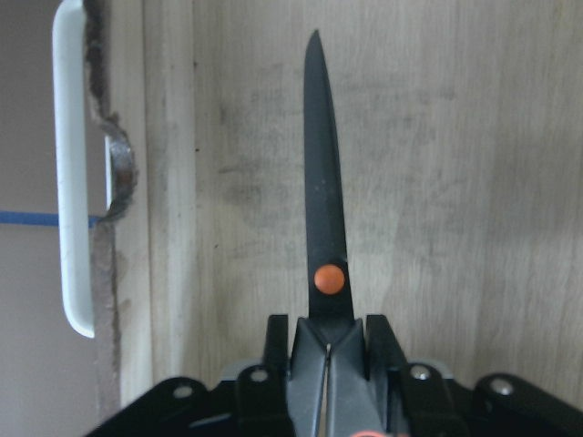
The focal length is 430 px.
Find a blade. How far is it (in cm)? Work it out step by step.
Location: (331, 311)
Edge pixels: (322, 46), (331, 335)
Size in pixels = √((331 - 322)² + (335 - 46)²) = 289 px
Actual size ≈ 10.7 cm
Depth = focal length × actual size / size in pixels = 430 × 10.7 / 289 = 15.9 cm
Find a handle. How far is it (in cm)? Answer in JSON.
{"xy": [67, 25], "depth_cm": 19.2}
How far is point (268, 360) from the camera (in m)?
0.12
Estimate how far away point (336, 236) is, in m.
0.15
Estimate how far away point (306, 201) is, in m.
0.15
